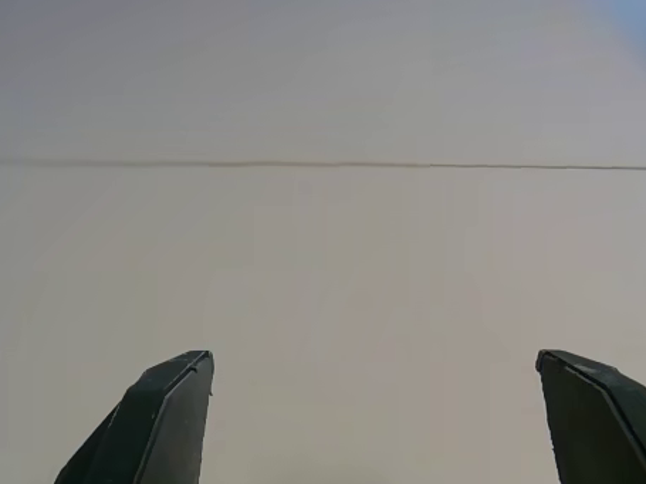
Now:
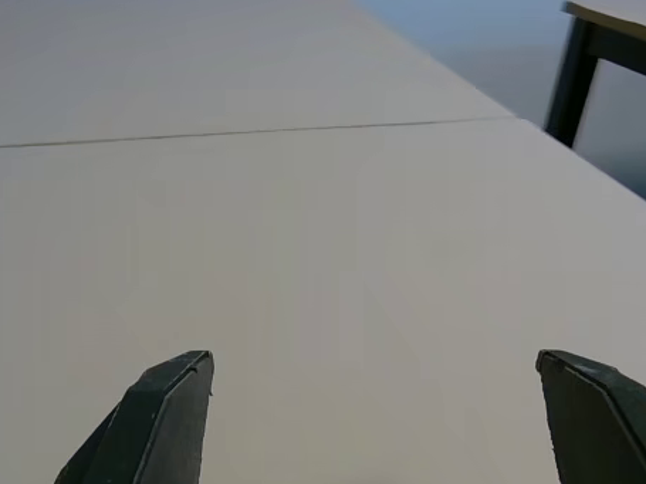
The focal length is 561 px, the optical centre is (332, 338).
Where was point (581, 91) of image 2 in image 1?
out of view
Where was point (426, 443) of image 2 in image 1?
out of view
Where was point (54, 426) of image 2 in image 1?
[249, 483]
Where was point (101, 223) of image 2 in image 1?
[303, 263]
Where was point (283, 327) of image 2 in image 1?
[460, 415]
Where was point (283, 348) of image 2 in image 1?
[458, 441]
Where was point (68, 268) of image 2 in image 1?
[271, 312]
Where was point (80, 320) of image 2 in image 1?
[277, 372]
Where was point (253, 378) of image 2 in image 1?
[426, 470]
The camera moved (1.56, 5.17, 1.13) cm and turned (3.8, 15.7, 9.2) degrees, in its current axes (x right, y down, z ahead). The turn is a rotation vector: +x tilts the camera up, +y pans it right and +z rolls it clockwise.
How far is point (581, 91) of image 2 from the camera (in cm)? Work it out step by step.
In image 1: out of view, so can't triangulate
Depth ≈ 115.1 cm
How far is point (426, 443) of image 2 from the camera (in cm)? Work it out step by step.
In image 1: out of view, so can't triangulate
Depth ≈ 19.3 cm
